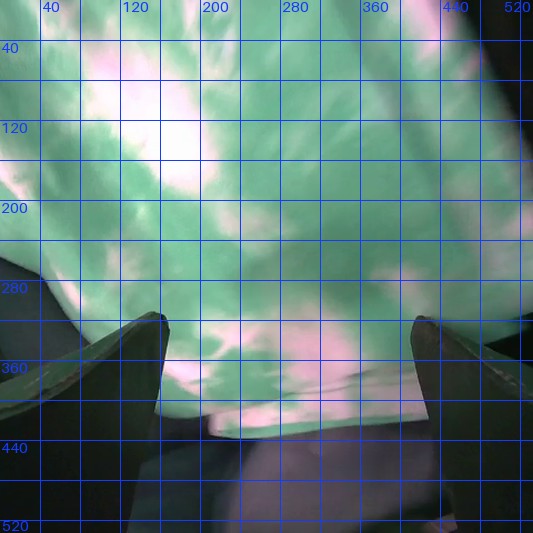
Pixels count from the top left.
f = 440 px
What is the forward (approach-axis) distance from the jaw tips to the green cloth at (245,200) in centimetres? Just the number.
4.8
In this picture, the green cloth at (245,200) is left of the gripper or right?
left
